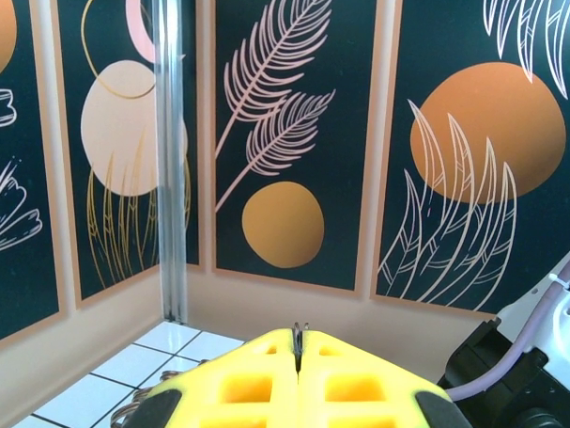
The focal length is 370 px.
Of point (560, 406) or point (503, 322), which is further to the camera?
point (503, 322)

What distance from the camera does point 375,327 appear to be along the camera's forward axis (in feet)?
2.39

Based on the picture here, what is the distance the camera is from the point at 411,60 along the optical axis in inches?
24.47

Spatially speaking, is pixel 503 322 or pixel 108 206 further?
pixel 108 206

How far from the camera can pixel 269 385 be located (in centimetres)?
6.9

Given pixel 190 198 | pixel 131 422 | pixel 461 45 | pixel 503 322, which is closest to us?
pixel 131 422

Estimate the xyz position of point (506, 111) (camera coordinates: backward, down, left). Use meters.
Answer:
(-0.590, -0.165, -0.357)

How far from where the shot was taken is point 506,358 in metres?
0.27

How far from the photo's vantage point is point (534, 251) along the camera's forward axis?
0.61 m

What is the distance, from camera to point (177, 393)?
0.06 metres

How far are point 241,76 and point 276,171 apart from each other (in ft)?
0.65

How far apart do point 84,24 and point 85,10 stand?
0.072 ft

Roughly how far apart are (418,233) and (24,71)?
66.2 cm

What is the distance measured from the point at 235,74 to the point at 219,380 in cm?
73.2

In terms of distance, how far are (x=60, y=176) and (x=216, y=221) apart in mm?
316

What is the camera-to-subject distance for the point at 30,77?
20.22 inches

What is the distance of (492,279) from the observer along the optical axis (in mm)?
644

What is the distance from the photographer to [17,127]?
505mm

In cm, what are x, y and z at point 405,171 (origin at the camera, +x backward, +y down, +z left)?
(-66.0, -7.5, -21.5)

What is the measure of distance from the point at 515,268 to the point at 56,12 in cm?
82.8

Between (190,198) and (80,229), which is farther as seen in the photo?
(190,198)

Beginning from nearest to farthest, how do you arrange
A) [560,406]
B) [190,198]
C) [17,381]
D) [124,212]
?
[560,406]
[17,381]
[124,212]
[190,198]

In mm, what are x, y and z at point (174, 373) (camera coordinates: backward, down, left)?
(-631, 272, 189)
